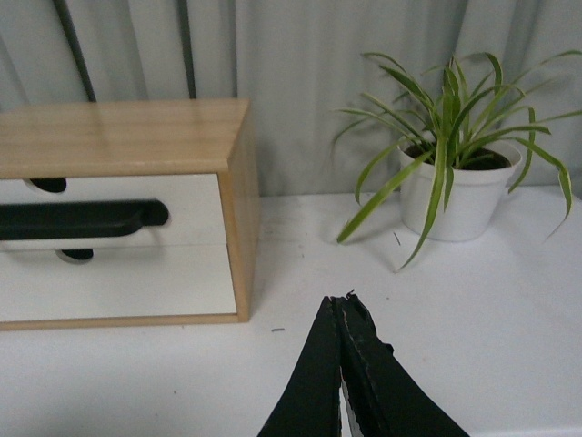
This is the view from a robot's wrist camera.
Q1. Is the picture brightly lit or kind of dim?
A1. Fairly dim, with soft light

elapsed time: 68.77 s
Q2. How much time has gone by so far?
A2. 68.77 seconds

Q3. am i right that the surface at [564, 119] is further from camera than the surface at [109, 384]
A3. yes

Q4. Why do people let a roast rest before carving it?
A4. Resting helps the meat hold on to its juices when it is cut.

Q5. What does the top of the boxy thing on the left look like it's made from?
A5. It looks like light brown wood.

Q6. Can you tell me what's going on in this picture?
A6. A dark gripper reaches over a white surface toward a wooden box-like unit with white front panels and a leafy potted plant, with grey curtains behind them.

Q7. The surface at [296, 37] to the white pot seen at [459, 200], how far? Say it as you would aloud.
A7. thirty-four centimetres

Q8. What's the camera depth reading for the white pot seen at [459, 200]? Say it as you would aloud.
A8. fifty-two centimetres

